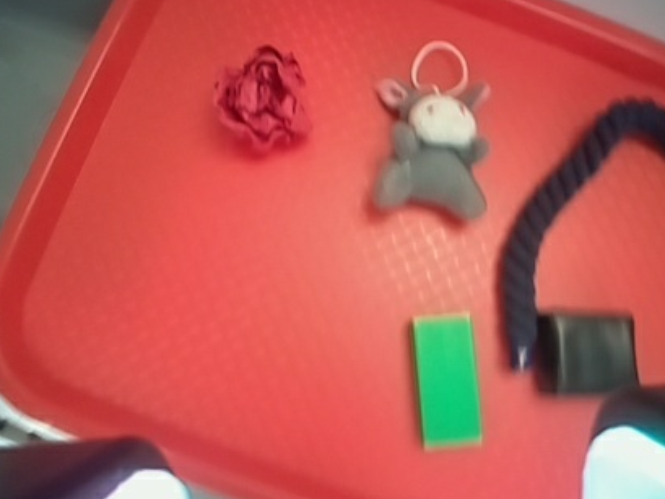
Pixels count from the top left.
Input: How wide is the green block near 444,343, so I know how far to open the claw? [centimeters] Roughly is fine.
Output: ~3cm.
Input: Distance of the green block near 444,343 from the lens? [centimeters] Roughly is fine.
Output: ~27cm.
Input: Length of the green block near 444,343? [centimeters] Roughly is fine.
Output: ~6cm.
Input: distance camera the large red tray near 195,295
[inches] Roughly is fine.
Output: ~11in.
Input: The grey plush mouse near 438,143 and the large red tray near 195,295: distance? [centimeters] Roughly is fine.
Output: ~14cm.
